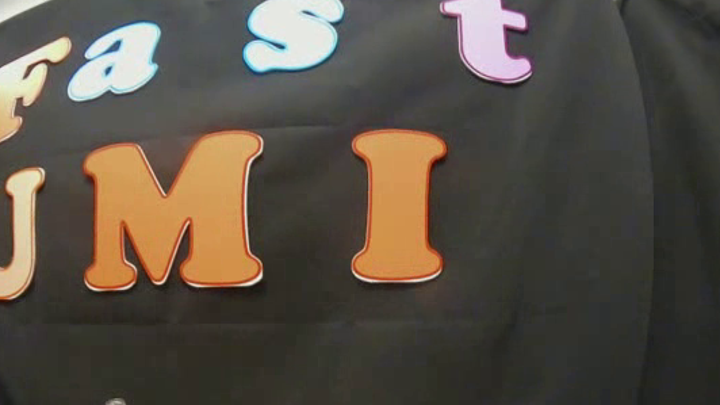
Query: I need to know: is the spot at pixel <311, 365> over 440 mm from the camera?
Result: Yes
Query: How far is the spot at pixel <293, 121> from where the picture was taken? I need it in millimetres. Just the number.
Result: 756
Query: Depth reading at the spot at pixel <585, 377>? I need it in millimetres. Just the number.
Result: 701
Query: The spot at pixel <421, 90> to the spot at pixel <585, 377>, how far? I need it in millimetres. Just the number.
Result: 700
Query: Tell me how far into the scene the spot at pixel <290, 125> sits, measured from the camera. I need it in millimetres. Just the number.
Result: 754
